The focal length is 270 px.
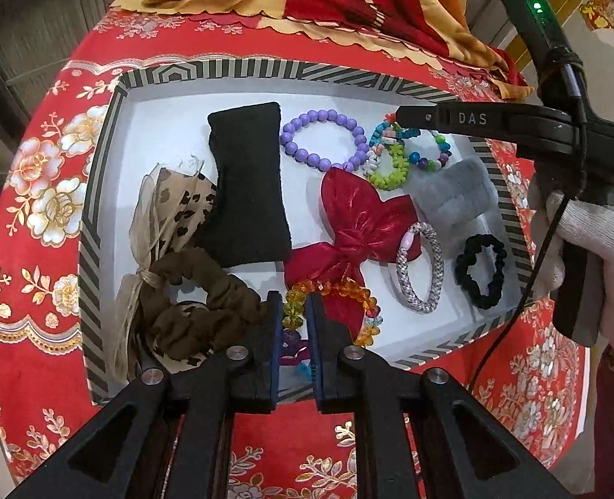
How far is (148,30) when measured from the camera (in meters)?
0.21

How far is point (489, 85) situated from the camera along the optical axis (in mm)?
361

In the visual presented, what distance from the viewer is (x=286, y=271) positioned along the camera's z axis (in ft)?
0.52

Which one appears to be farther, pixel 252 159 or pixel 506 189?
pixel 506 189

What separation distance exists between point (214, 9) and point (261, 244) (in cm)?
32.6

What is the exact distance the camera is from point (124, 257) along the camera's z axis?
146 millimetres

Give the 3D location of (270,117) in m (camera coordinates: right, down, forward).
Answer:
(-0.023, -0.086, 0.163)

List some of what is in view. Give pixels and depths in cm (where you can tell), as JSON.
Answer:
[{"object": "brown scrunchie", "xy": [193, 309], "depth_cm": 13.1}, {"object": "purple bead bracelet", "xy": [322, 140]}, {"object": "grey ring cushion", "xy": [455, 193]}, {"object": "leopard-print bow", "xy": [170, 207], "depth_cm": 13.0}, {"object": "black pouch", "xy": [246, 184], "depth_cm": 14.6}, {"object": "silver hair tie", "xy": [420, 270]}]

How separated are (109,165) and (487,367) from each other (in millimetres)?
340

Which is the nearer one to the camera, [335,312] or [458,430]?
[458,430]

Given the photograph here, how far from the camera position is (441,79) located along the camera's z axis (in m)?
0.31

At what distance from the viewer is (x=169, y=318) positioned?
119mm

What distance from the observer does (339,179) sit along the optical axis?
0.17 meters

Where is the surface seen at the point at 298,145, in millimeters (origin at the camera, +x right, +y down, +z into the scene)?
(-6, -79, 199)

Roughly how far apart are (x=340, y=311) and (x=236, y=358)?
8.4cm

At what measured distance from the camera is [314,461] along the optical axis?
0.461 ft

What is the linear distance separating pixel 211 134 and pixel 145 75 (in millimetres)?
87

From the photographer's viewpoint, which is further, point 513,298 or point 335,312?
point 513,298
